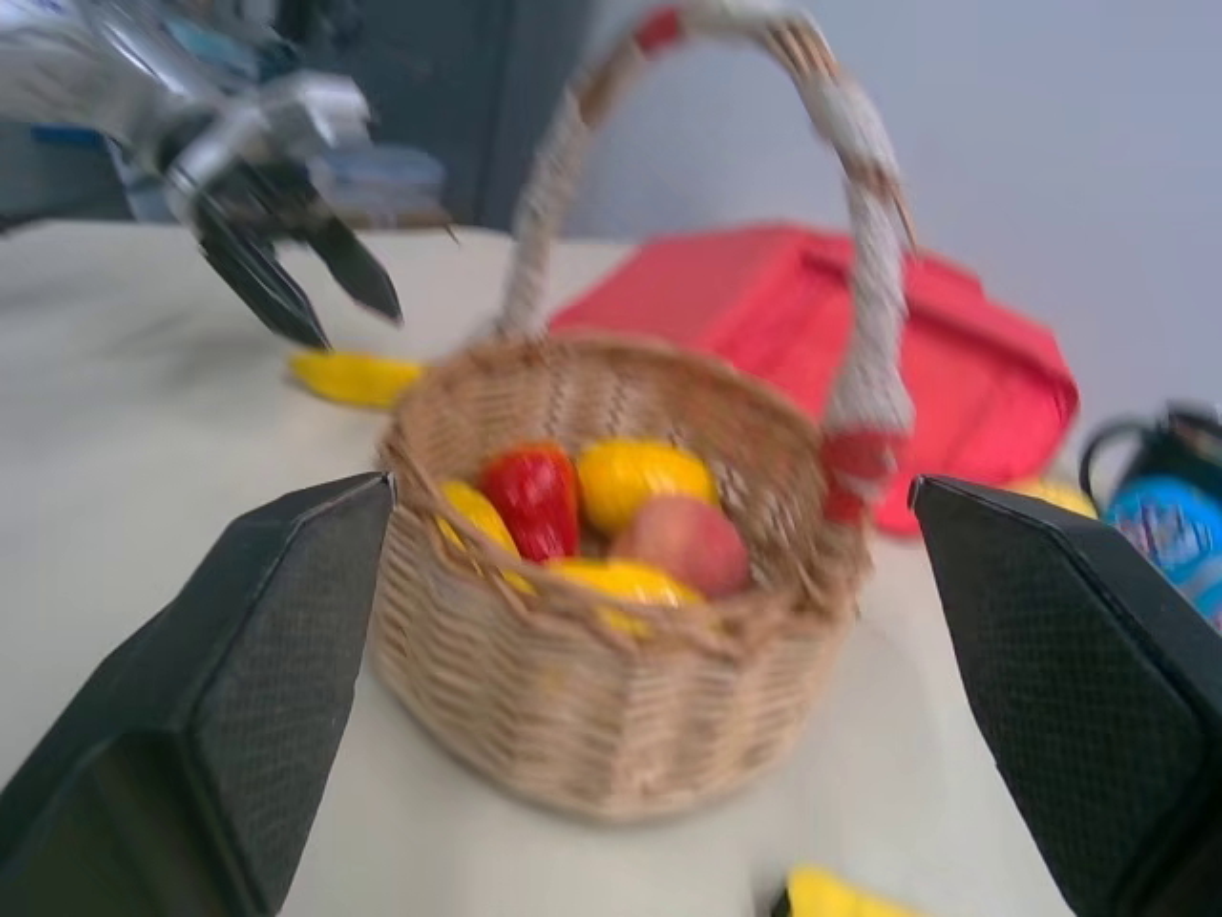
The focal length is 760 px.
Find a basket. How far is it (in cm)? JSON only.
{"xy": [604, 725], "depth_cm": 22.1}
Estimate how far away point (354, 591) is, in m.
0.087
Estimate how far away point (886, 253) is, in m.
0.199
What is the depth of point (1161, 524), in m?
0.441
